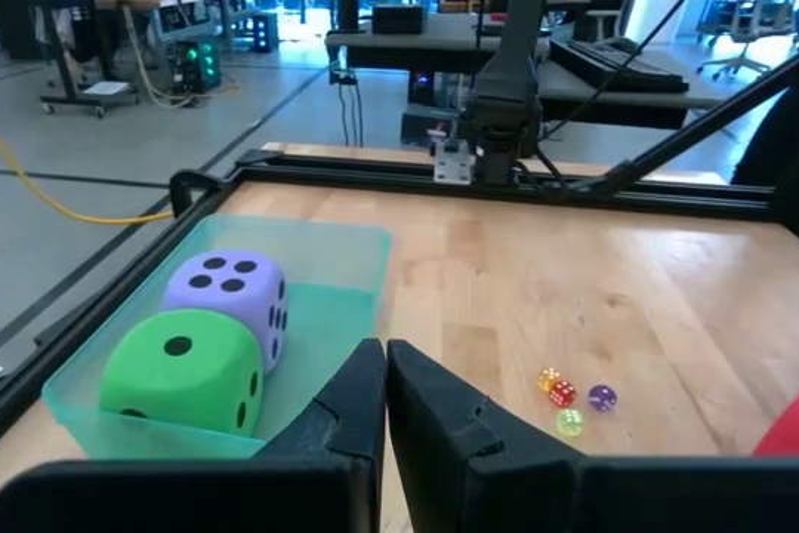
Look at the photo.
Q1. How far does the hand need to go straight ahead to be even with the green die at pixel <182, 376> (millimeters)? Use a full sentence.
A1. Along the gripper's pointing direction, the green die at pixel <182, 376> lies ahead of the fingertips by 135 millimetres.

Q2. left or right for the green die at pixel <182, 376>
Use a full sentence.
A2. The side of the gripper that the green die at pixel <182, 376> is on is the left.

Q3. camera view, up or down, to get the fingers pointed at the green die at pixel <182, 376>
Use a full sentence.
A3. In the camera picture, the jaws need to travel toward the green die at pixel <182, 376> by going down.

